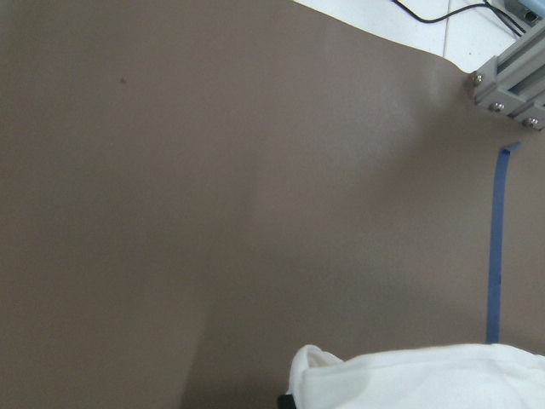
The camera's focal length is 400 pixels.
- Is the surface at column 467, row 91 farther from the camera than the surface at column 71, row 59, or is it the other way around?
= surface at column 467, row 91
- is the surface at column 422, row 280 more distant from the lens than the surface at column 517, row 107
= Nope.
- Need depth of the surface at column 329, row 66 from the camera. Give it in cm.
= 29.3
- I want to know how far the surface at column 299, row 127 is from the camera. Give it in cm.
= 27.0
- depth from camera for the surface at column 120, row 204
Give it in cm.
= 22.3
